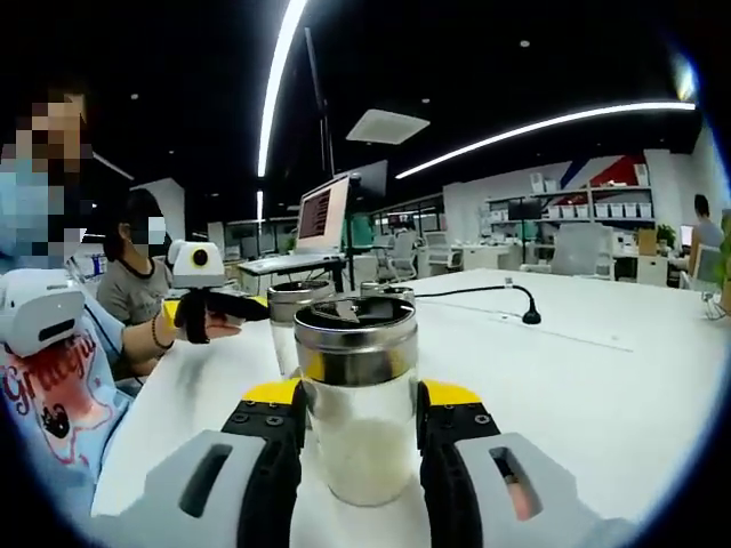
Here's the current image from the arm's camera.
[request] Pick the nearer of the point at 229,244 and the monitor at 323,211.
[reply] the monitor at 323,211
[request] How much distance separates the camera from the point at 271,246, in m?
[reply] 4.794 m
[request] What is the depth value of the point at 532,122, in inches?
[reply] 91.6 in
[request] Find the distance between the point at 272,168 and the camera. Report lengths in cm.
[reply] 430.1 cm
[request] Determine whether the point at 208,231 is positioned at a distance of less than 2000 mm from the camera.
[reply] no
